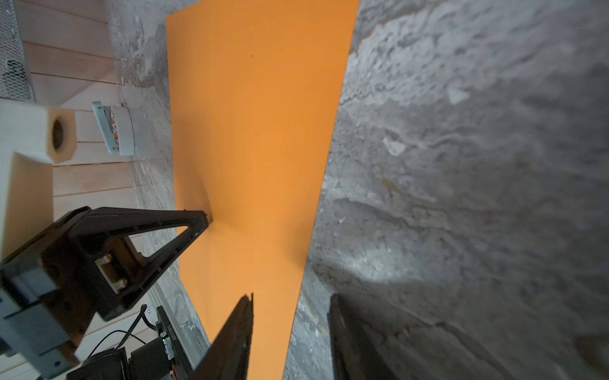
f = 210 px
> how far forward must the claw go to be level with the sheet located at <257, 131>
Around 57 millimeters forward.
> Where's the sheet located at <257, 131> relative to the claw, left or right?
Left, I think.
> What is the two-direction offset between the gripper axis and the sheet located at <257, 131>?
You'd move 22 millimeters left and 61 millimeters up.
